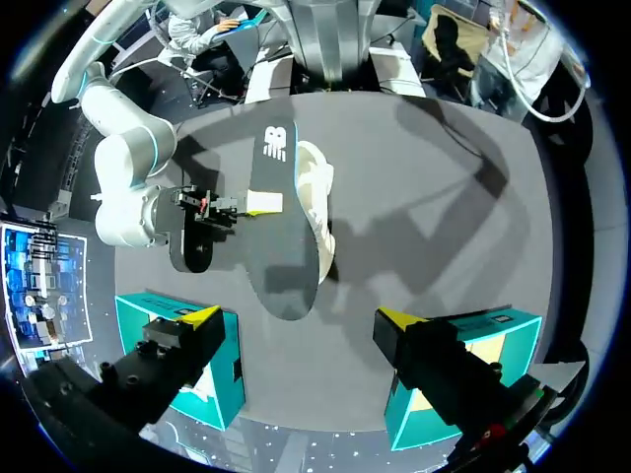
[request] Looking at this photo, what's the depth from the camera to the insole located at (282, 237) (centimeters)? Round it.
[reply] 23 cm
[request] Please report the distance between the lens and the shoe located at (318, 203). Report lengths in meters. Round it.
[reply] 0.36 m
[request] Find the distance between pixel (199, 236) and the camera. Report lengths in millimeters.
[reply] 245 mm
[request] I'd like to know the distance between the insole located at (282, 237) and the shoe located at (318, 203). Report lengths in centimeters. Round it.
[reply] 15 cm
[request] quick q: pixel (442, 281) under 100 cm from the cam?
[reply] yep
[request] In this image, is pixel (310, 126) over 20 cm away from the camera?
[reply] yep
